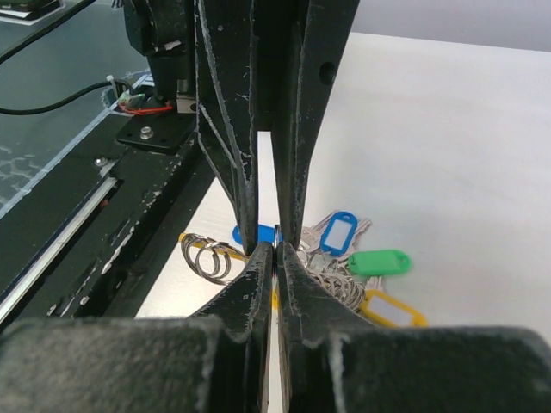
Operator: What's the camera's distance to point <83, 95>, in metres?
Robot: The depth is 0.454 metres.
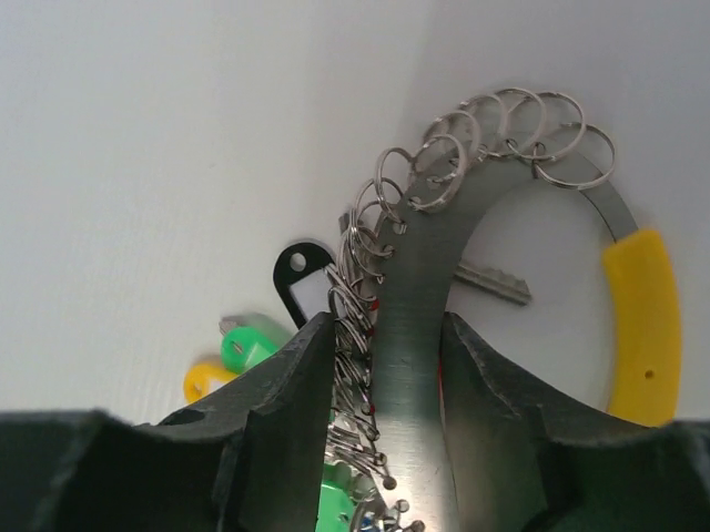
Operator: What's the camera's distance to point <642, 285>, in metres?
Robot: The depth is 0.130 metres.
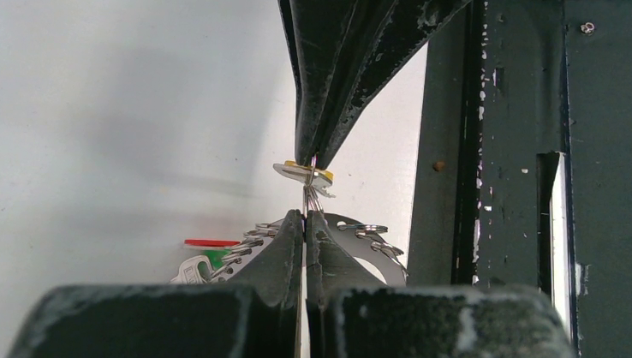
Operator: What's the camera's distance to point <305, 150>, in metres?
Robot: The depth is 0.133 metres.
